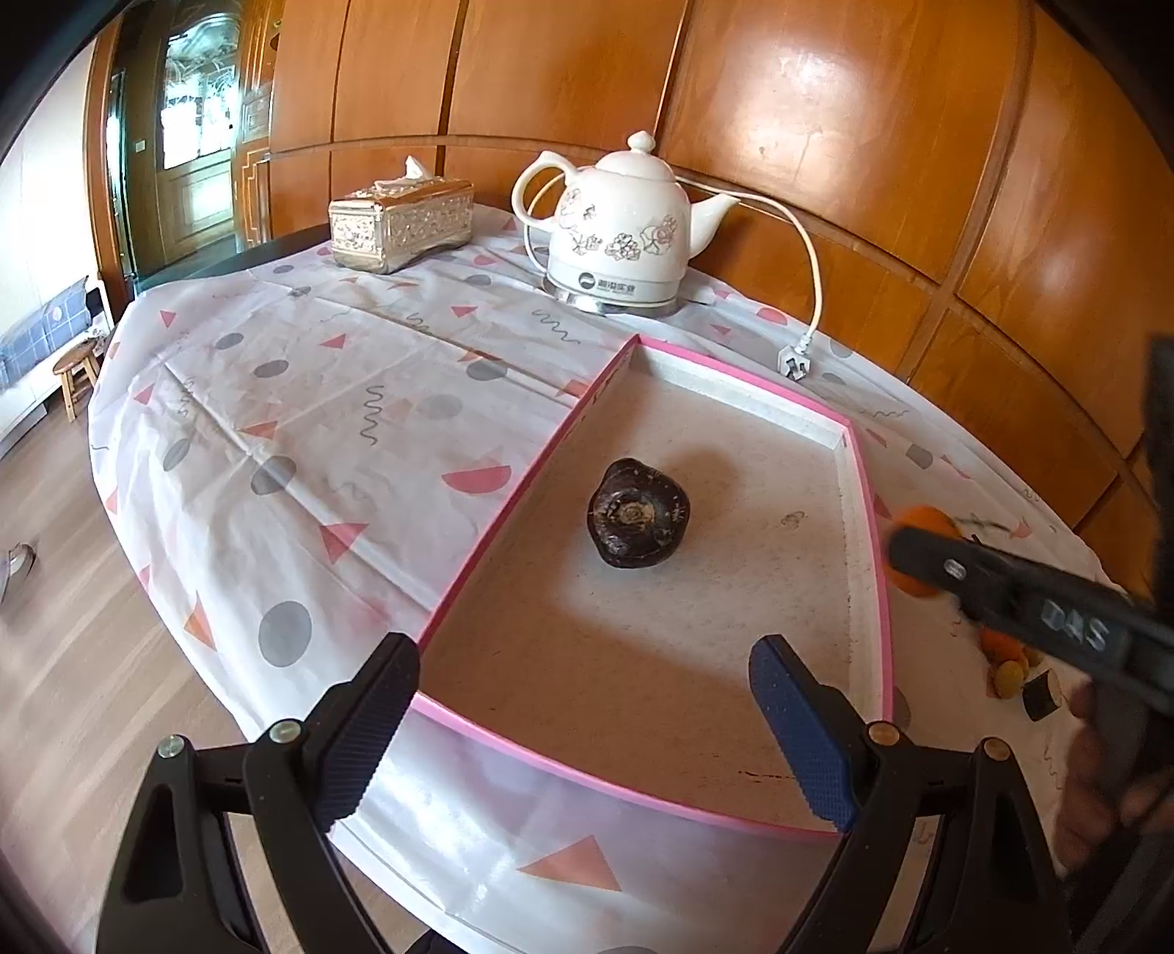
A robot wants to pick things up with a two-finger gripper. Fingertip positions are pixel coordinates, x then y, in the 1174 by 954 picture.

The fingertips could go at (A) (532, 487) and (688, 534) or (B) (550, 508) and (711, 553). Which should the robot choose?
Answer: B

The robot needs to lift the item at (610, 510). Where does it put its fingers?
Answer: [[566, 509], [697, 557]]

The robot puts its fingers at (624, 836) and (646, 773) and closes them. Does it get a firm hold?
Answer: Yes

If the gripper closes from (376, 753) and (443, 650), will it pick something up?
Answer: No

